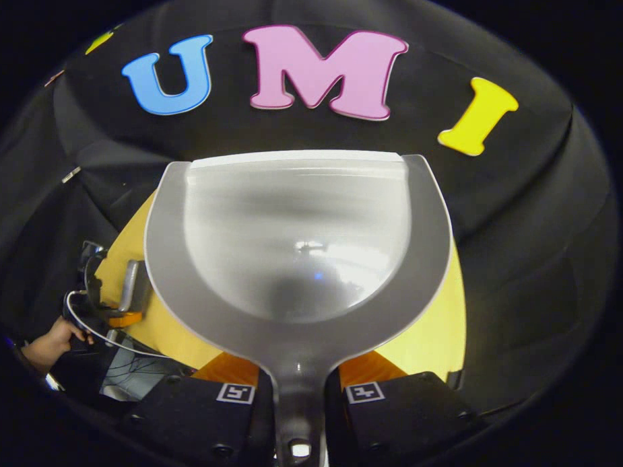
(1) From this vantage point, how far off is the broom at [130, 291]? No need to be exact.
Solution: 11 in
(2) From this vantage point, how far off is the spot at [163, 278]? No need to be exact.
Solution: 4 in
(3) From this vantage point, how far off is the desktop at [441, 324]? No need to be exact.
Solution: 17 in
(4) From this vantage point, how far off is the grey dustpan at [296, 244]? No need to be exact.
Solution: 6 in
